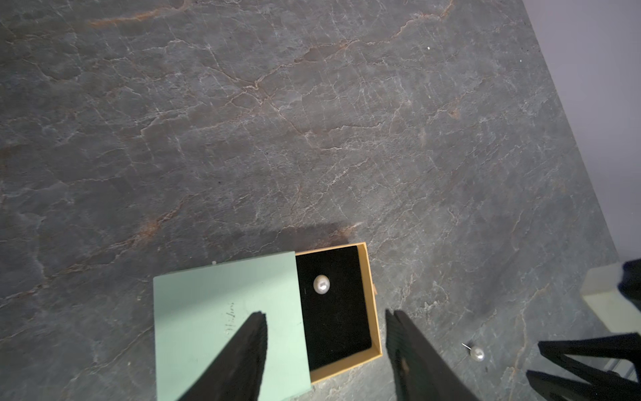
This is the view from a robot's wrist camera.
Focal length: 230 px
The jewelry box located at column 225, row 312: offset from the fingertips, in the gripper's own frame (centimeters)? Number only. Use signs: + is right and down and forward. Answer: [-6.4, 4.3, 3.9]
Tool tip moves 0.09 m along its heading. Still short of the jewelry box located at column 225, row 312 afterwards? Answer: no
